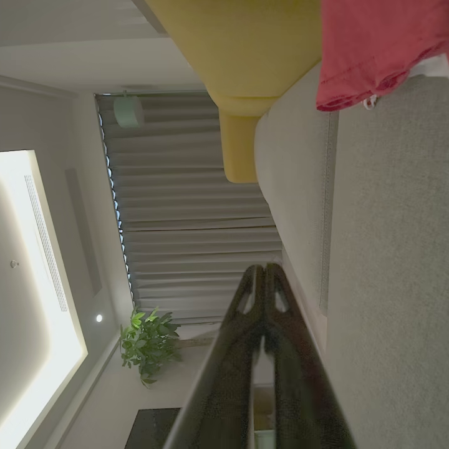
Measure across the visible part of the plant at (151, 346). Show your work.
Real span ≈ 59.6 cm
Endpoints: (120, 350), (176, 344)
Apparent span = √((176 − 120)² + (350 − 344)²) = 56 px
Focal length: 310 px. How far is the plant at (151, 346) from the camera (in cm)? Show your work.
Distance from the camera = focal length × real span / apparent span = 310 × 59.6 / 56 = 329.9 cm
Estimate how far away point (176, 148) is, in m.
3.514
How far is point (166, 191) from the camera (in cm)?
367.0
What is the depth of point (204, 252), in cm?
396.3
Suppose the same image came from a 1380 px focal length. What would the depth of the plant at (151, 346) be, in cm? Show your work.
Distance from the camera = focal length × real span / apparent span = 1380 × 59.6 / 56 = 1468.7 cm
